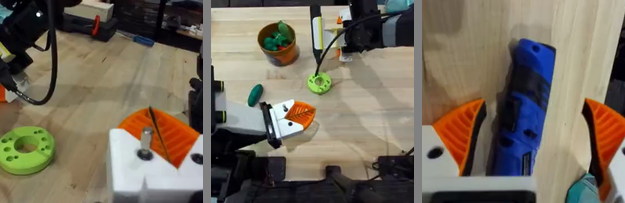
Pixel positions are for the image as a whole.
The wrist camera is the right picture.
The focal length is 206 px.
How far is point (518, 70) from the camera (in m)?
0.20
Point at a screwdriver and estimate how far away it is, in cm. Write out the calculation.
Location: (525, 107)
Endpoints: (504, 106), (545, 114)
Apparent size = √((545 − 504)² + (114 − 106)²) = 42 px
Physical size ≈ 4.1 cm
Depth = focal length × physical size ÷ apparent size = 206 × 4.1 ÷ 42 = 20.1 cm
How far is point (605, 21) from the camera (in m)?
0.31
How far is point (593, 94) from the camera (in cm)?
35.9
